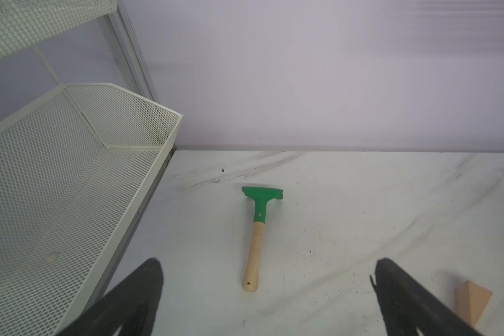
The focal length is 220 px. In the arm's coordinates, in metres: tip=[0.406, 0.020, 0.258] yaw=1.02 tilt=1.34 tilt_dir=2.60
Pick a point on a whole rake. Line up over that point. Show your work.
Whole rake: at (257, 225)
Where the gripper would land: below the image
Error right in the image ≈ -0.026 m
Error up in the image ≈ 0.146 m
Image right, in the arm's axes = (cos(yaw), sin(yaw)) = (cos(1.02), sin(1.02)) = (0.523, 0.852)
Image up, in the arm's axes = (-sin(yaw), cos(yaw)) = (-0.852, 0.523)
Move = error right · image right + error up · image up = -0.026 · (0.523, 0.852) + 0.146 · (-0.852, 0.523) = (-0.138, 0.054) m
Target = tip + move = (0.406, 0.020) + (-0.138, 0.054) = (0.268, 0.074) m
Length of the move = √((-0.138)² + 0.054²) = 0.148 m
Lined up before the move (within 0.02 m)? 0.148 ≥ 0.02, so no
